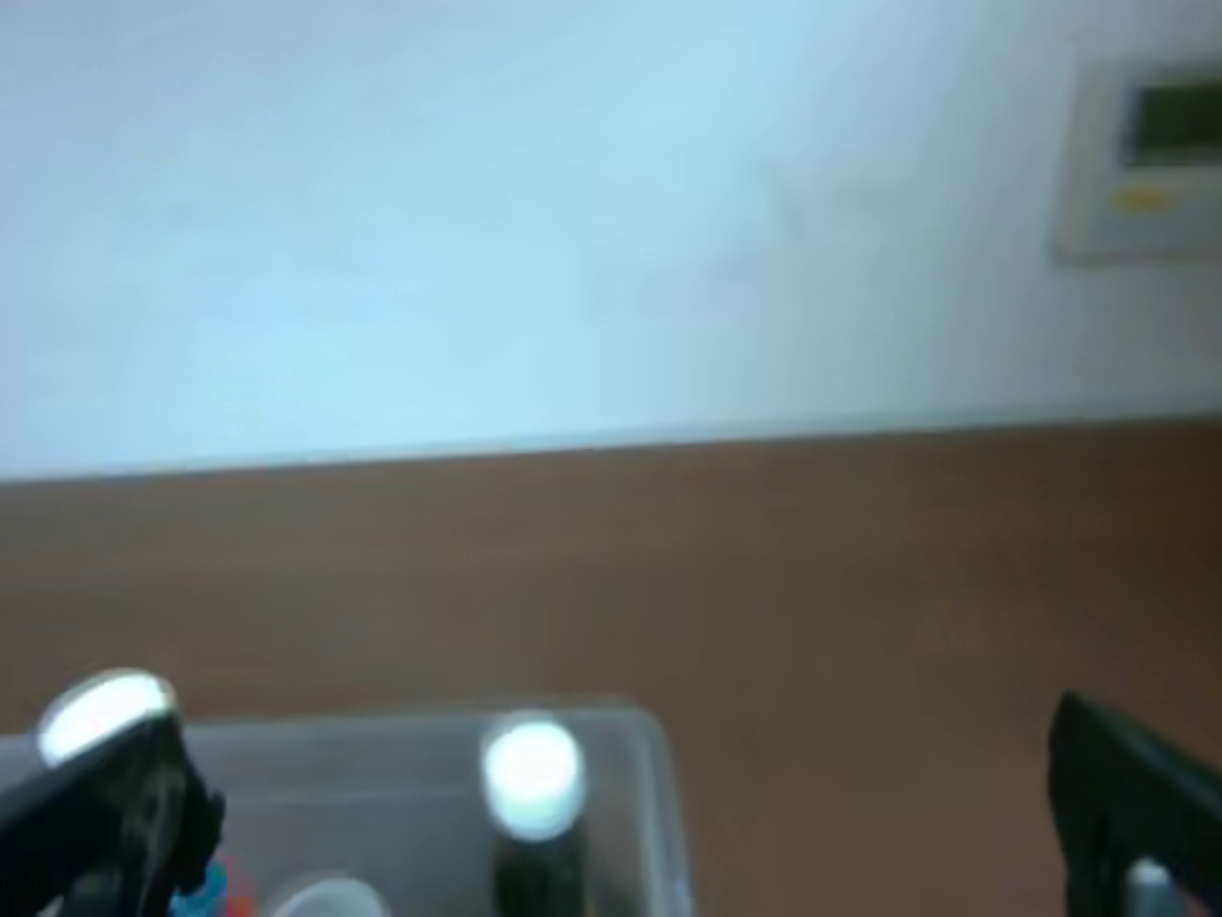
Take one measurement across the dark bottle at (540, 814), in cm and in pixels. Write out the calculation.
Actual size ≈ 2.8 cm
Edges: (493, 816), (582, 814)
Size in pixels = √((582 - 493)² + (816 - 814)²) = 89 px
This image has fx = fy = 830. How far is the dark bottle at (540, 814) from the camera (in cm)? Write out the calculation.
Depth = focal length · actual size / size in pixels = 830 · 2.8 / 89 = 26.1 cm
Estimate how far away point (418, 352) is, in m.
0.642
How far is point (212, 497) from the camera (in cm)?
64.0
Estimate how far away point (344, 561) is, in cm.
55.8
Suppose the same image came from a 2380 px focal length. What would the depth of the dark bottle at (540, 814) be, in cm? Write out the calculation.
Depth = focal length · actual size / size in pixels = 2380 · 2.8 / 89 = 74.9 cm
